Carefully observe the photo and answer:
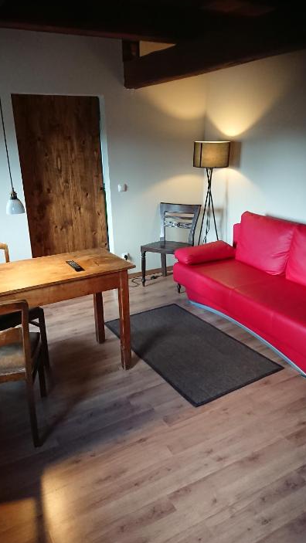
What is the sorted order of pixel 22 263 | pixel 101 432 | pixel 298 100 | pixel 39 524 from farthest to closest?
pixel 298 100, pixel 22 263, pixel 101 432, pixel 39 524

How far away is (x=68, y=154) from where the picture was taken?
400 centimetres

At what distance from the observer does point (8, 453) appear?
203cm

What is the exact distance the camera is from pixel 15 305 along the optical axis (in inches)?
67.8

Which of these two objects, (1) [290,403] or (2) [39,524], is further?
(1) [290,403]

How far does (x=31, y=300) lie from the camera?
2187 millimetres

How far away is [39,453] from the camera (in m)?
2.02

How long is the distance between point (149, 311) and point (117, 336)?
21.8 inches

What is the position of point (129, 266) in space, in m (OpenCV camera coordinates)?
(-0.16, -0.03, 2.49)

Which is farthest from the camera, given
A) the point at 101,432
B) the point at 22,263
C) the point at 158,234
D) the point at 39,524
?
the point at 158,234

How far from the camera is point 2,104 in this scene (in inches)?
133

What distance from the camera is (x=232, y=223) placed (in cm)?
440

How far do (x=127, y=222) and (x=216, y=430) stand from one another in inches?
107

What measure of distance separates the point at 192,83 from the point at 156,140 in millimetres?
786

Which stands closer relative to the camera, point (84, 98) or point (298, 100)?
point (298, 100)

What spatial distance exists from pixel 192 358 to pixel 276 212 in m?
1.81

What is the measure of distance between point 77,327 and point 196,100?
2.99 meters

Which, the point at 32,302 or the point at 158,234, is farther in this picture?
the point at 158,234

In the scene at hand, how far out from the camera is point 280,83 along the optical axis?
3.43 metres

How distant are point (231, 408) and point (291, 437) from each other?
38 cm

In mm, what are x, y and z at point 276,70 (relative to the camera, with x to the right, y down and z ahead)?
(1153, -1881, 3447)

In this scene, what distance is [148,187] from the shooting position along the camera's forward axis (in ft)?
14.3

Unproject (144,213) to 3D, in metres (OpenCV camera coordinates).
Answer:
(-0.10, -0.70, 4.43)
